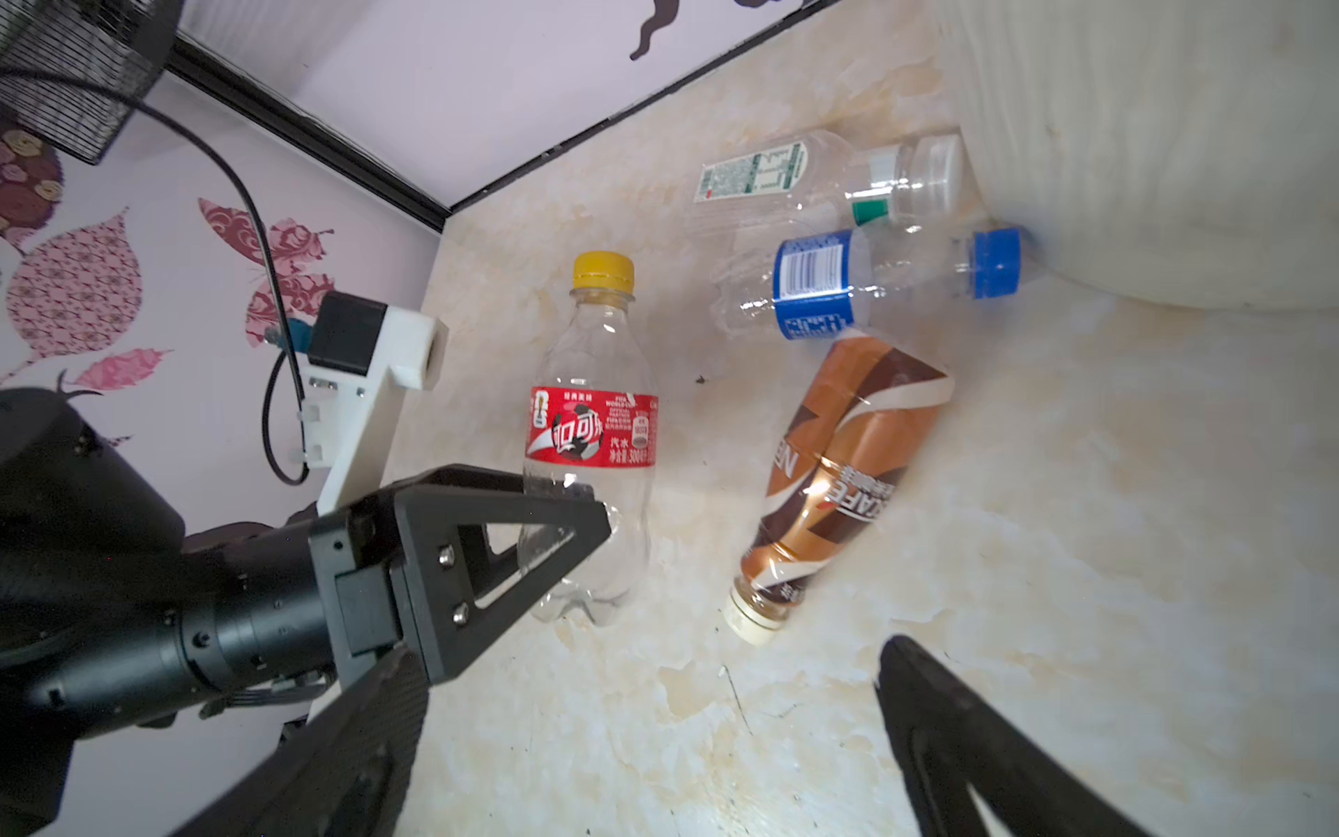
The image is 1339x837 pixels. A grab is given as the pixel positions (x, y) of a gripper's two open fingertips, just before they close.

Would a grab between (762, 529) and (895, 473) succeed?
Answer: No

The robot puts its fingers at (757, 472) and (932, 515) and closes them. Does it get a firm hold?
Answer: Yes

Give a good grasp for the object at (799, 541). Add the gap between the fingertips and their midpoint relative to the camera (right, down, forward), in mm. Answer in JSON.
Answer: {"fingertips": [[767, 464], [886, 551]], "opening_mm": 73, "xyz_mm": [89, 52, 245]}

